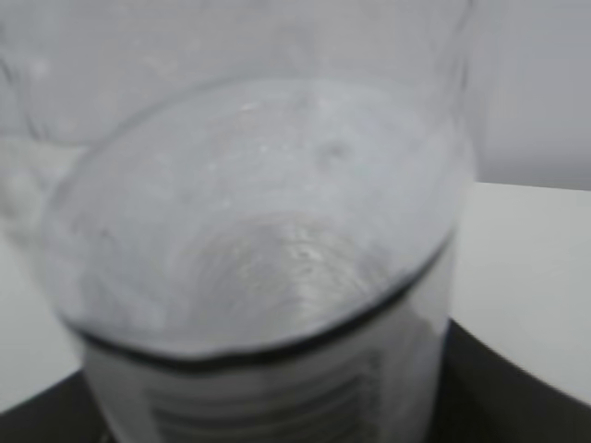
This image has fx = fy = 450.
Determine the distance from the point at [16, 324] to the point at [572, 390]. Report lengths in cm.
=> Somewhere around 30.4 cm.
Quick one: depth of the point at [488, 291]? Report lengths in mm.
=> I'd estimate 258 mm.
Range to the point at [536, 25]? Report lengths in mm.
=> That's 288 mm.
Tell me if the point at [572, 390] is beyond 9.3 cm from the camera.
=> Yes.
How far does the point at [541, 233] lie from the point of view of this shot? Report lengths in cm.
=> 28.9 cm from the camera.
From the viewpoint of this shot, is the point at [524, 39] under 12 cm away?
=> No.
